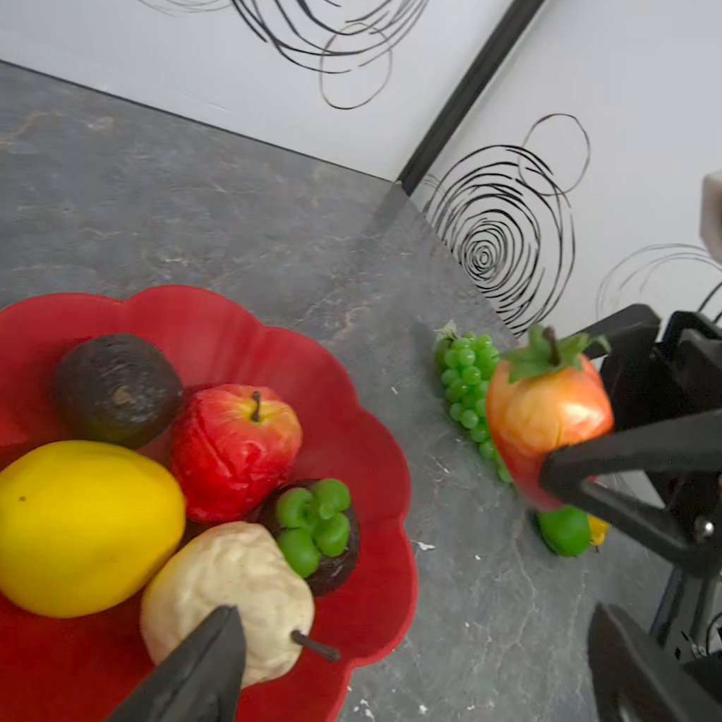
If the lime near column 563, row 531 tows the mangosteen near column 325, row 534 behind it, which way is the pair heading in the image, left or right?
right

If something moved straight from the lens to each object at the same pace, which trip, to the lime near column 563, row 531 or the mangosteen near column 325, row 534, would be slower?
the lime

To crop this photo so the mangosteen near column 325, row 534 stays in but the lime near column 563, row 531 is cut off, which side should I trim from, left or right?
right

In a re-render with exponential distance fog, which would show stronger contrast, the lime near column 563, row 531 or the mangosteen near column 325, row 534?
the mangosteen

